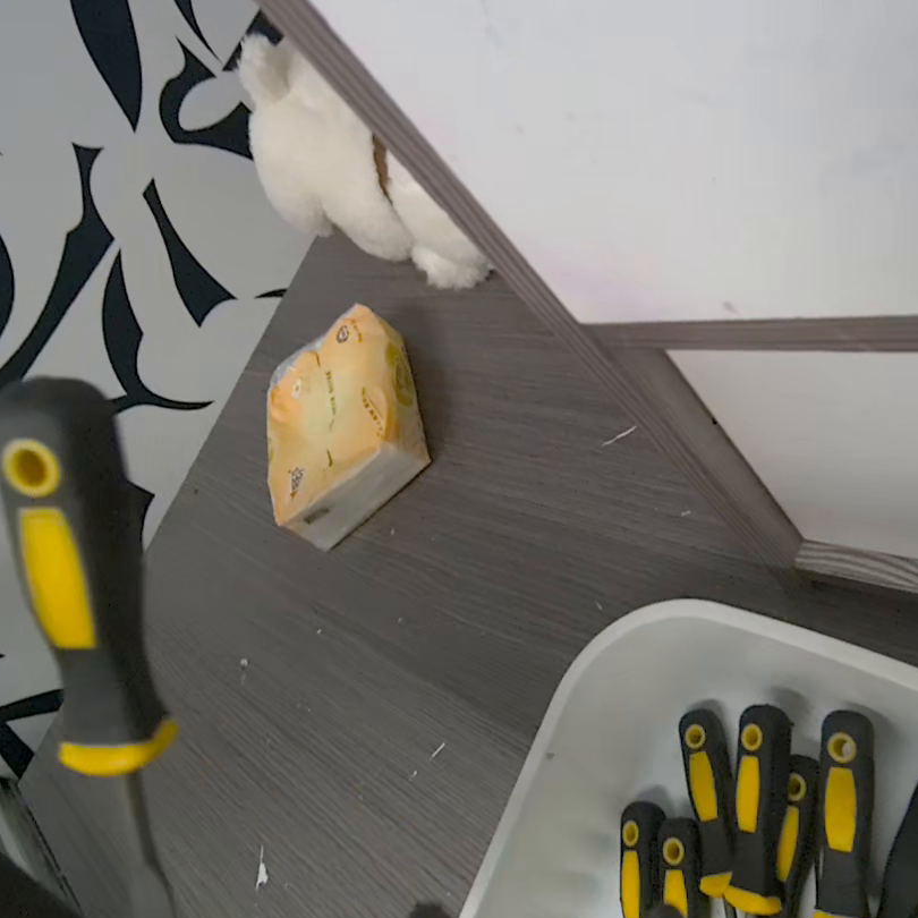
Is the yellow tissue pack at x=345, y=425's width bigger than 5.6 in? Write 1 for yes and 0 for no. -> 0
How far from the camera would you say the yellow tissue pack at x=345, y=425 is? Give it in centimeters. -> 46.5
